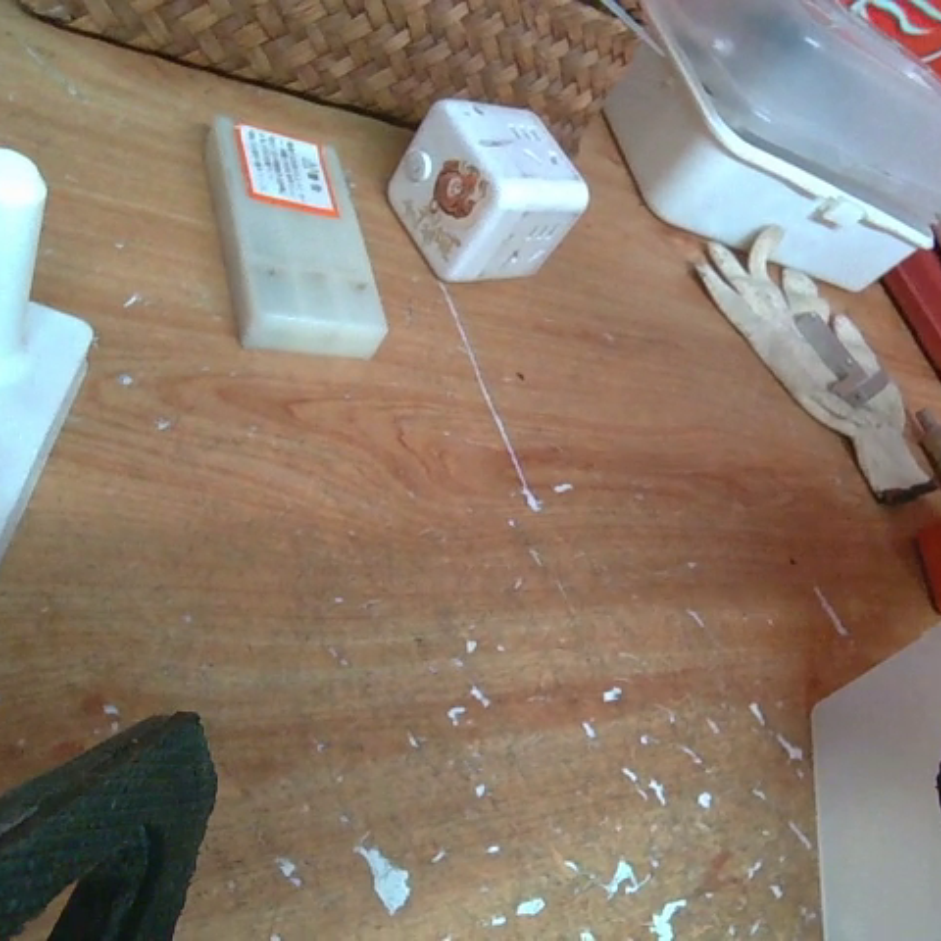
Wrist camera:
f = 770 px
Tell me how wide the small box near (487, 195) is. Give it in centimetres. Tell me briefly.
Probably around 7.5 centimetres.
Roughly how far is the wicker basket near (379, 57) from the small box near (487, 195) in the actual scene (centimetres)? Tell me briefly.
Straight line: 9.3 centimetres.
